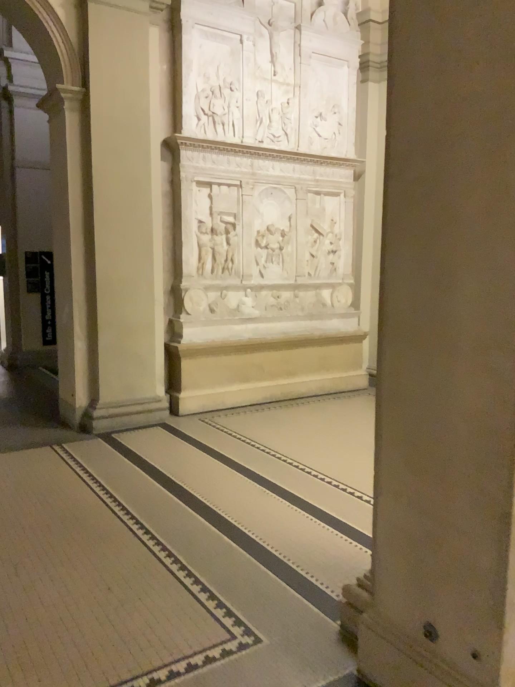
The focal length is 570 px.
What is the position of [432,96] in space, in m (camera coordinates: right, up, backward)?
(0.56, 0.77, -1.84)

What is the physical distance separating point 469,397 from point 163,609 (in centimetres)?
173

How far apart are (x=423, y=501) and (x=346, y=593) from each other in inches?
30.1

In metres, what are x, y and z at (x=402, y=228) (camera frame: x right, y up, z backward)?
(0.51, 0.37, -1.99)

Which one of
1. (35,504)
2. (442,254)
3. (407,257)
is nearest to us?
(442,254)

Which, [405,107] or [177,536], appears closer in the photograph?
[405,107]

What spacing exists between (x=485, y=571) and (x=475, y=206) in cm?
112

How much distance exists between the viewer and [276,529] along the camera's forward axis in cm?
343

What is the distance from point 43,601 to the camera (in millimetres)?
2668

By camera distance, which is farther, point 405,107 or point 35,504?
point 35,504

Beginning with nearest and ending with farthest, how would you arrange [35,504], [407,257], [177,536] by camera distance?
1. [407,257]
2. [177,536]
3. [35,504]

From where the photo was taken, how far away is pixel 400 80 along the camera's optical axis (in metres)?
1.95

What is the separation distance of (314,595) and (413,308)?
156cm

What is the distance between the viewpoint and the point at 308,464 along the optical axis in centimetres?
456

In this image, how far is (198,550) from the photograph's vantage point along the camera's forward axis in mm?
3160

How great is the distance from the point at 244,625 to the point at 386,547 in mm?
817

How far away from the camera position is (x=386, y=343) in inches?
81.6

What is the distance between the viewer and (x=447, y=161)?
1.80 meters

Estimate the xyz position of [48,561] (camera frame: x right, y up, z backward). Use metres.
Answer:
(-1.10, -1.19, -3.03)

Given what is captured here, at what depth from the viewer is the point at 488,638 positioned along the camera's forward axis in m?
1.79

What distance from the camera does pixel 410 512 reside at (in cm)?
202

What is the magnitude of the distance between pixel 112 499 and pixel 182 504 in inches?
18.8
